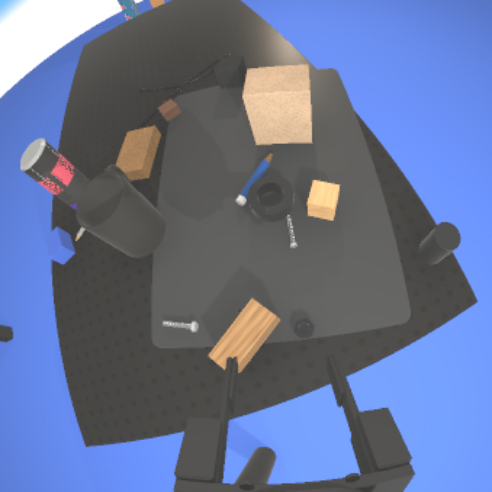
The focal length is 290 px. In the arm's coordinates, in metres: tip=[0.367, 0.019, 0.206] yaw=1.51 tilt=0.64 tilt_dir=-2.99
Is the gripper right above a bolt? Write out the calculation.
Bolt: at (182, 325)
Going straight down, the gripper lands at: (295, 356)
Gap right in the image ≈ -0.122 m
Gap up in the image ≈ 0.033 m
Image right, in the arm's axes = (cos(yaw), sin(yaw)) = (cos(1.51), sin(1.51)) = (0.061, 0.998)
Image up, in the arm's axes = (-sin(yaw), cos(yaw)) = (-0.998, 0.061)
Move = gap right · image right + gap up · image up = -0.122 · (0.061, 0.998) + 0.033 · (-0.998, 0.061) = (-0.040, -0.120) m
New position = tip + move = (0.367, 0.019) + (-0.040, -0.120) = (0.327, -0.101) m
Length of the move = √((-0.040)² + (-0.120)²) = 0.126 m
Lined up (within 0.02 m)? 0.126 ≥ 0.02, so no
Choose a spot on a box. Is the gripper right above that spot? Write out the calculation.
Box: at (279, 103)
Going straight down, the gripper lands at: (295, 356)
Gap right in the image ≈ 0.003 m
Gap up in the image ≈ 0.270 m
Image right, in the arm's axes = (cos(yaw), sin(yaw)) = (cos(1.51), sin(1.51)) = (0.061, 0.998)
Image up, in the arm's axes = (-sin(yaw), cos(yaw)) = (-0.998, 0.061)
Move = gap right · image right + gap up · image up = 0.003 · (0.061, 0.998) + 0.270 · (-0.998, 0.061) = (-0.269, 0.019) m
New position = tip + move = (0.367, 0.019) + (-0.269, 0.019) = (0.098, 0.038) m
Length of the move = √((-0.269)² + 0.019²) = 0.270 m
Lined up (within 0.02 m)? 0.270 ≥ 0.02, so no
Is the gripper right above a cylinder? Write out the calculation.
Cylinder: at (439, 243)
Going straight down, the gripper lands at: (295, 356)
Gap right in the image ≈ 0.152 m
Gap up in the image ≈ 0.093 m
Image right, in the arm's axes = (cos(yaw), sin(yaw)) = (cos(1.51), sin(1.51)) = (0.061, 0.998)
Image up, in the arm's axes = (-sin(yaw), cos(yaw)) = (-0.998, 0.061)
Move = gap right · image right + gap up · image up = 0.152 · (0.061, 0.998) + 0.093 · (-0.998, 0.061) = (-0.084, 0.157) m
New position = tip + move = (0.367, 0.019) + (-0.084, 0.157) = (0.283, 0.176) m
Length of the move = √((-0.084)² + 0.157²) = 0.178 m
Lined up (within 0.02 m)? 0.178 ≥ 0.02, so no
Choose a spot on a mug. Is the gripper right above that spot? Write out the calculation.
Mug: at (129, 218)
Going straight down, the gripper lands at: (295, 356)
Gap right in the image ≈ -0.164 m
Gap up in the image ≈ 0.137 m
Image right, in the arm's axes = (cos(yaw), sin(yaw)) = (cos(1.51), sin(1.51)) = (0.061, 0.998)
Image up, in the arm's axes = (-sin(yaw), cos(yaw)) = (-0.998, 0.061)
Move = gap right · image right + gap up · image up = -0.164 · (0.061, 0.998) + 0.137 · (-0.998, 0.061) = (-0.147, -0.155) m
New position = tip + move = (0.367, 0.019) + (-0.147, -0.155) = (0.220, -0.136) m
Length of the move = √((-0.147)² + (-0.155)²) = 0.214 m
Lined up (within 0.02 m)? 0.214 ≥ 0.02, so no
